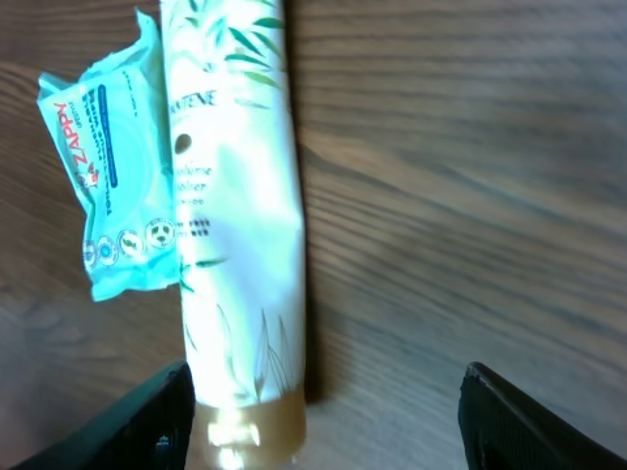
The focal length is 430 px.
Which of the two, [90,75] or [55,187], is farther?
[55,187]

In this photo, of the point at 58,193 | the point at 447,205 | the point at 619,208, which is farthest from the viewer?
the point at 58,193

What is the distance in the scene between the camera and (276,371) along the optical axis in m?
0.167

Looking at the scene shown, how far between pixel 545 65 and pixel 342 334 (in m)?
0.129

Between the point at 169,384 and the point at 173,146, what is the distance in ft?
0.359

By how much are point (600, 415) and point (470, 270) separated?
65 millimetres

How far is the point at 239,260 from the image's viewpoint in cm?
16.4

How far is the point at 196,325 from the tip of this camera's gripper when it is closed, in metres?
0.084

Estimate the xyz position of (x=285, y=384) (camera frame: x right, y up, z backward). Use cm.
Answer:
(-1.1, -6.0, -17.0)

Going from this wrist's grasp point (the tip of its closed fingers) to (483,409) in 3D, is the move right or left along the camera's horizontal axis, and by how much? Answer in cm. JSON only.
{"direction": "right", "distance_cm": 3.1}

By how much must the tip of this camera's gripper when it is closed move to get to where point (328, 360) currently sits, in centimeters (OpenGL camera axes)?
(0.5, -2.4, -10.0)

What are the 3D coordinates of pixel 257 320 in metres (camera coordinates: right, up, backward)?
(-0.021, -0.033, -0.164)

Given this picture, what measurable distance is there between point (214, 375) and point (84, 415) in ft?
0.675

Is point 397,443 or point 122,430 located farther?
point 397,443

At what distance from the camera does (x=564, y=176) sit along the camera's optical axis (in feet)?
0.450

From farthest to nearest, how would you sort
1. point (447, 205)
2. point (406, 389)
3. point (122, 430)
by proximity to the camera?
point (406, 389)
point (447, 205)
point (122, 430)

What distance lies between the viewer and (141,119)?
19.1cm

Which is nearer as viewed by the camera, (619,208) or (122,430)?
(122,430)

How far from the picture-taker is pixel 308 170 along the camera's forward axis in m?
0.184

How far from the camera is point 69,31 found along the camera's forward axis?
24.8 cm

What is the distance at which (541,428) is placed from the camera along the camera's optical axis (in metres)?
0.064

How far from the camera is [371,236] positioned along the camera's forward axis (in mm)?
175

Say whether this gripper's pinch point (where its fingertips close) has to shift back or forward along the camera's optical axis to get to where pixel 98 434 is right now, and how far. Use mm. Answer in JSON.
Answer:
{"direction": "back", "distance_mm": 31}

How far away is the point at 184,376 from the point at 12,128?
28.8cm

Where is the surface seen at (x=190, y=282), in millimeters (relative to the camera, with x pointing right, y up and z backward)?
(-47, -18, -163)

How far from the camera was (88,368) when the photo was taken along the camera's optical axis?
29.5 cm

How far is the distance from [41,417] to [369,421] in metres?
0.291
